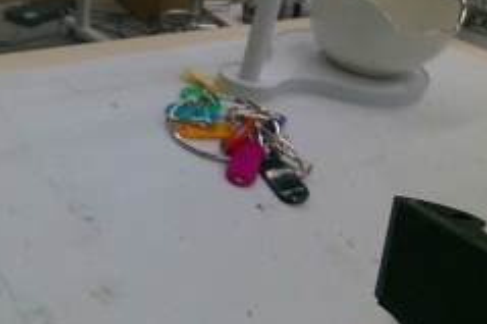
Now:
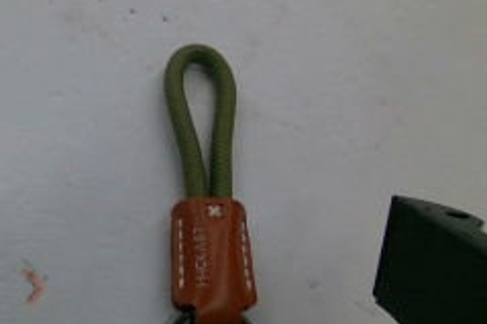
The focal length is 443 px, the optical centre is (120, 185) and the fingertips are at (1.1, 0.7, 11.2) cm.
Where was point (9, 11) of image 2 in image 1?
[289, 233]
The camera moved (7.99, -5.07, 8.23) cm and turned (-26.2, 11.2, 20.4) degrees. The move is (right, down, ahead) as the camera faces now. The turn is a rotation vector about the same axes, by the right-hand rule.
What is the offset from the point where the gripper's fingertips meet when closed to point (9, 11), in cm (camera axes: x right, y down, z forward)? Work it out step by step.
In image 1: (289, 233)
Lens distortion: small
With the camera's turn undone = (289, 233) rotated by (26.2, -11.2, -20.4) degrees = (175, -20)
Parallax in x = 175 - 9 = 166 px
Pixels from centre = 175 - 120 = 55 px
Depth = (focal length × move right - pixels from centre × move ahead) / parallax = (443 × 7.99 - 55 × 8.23) / 166 = (3539.57 - 452.65) / 166 = 3086.92 / 166 = 18.6 cm
Right of the camera = (x - centre x) × depth / focal length = (9 - 120) × 18.6 / 443 = -4.7 cm
Down from the camera = (y - centre y) × depth / focal length = (11 - 185) × 18.6 / 443 = -7.3 cm
From the fingertips = (right, down, depth) - fingertips = (-4.7, -7.3, 18.6) - (1.1, 0.7, 11.2) = (-5.8, -8.0, 7.4) cm
Is that point where the fingertips would close? no
